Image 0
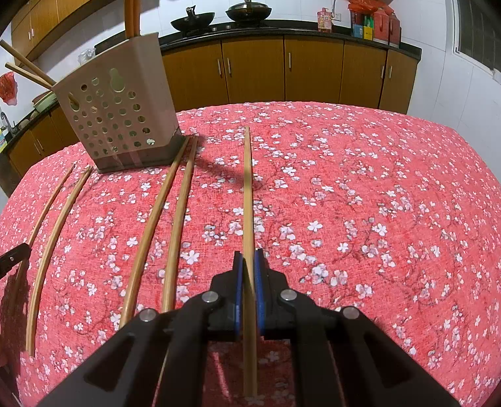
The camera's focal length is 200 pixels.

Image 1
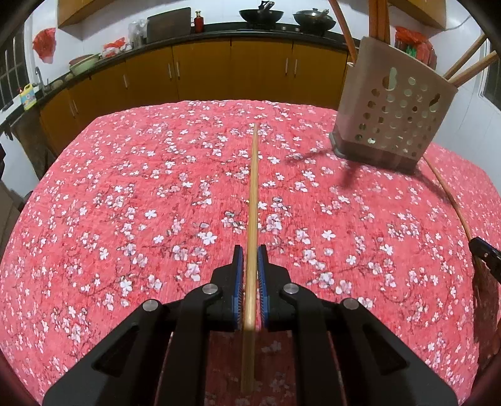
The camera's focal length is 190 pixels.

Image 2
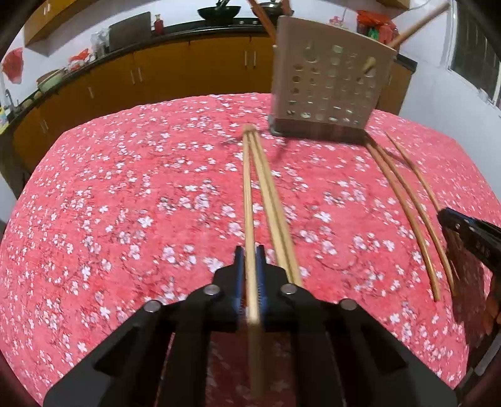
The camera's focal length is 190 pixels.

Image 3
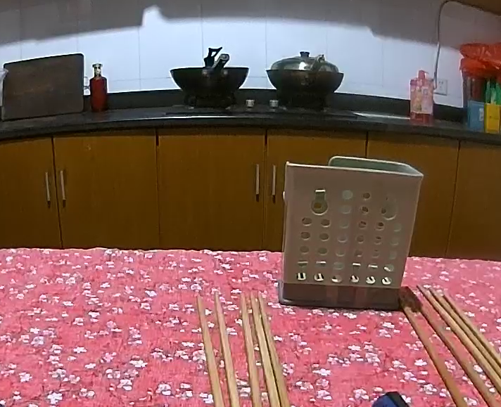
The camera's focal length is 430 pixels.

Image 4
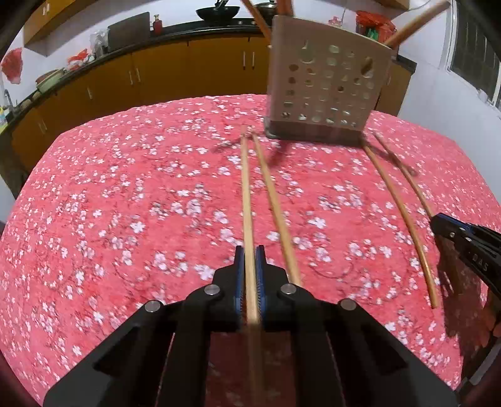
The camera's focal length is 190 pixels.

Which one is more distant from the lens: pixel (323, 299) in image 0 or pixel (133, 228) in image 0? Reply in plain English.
Farther: pixel (133, 228) in image 0
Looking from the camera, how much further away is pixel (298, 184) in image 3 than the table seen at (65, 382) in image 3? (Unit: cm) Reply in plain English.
The gap is 11.5 centimetres.
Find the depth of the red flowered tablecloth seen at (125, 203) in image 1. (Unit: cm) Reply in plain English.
The depth is 15.6 centimetres.
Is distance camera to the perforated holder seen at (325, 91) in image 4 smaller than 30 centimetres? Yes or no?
yes
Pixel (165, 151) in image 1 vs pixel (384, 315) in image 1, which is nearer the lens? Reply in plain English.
Looks like pixel (384, 315) in image 1.
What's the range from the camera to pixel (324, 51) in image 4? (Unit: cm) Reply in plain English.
Around 13.1 centimetres.
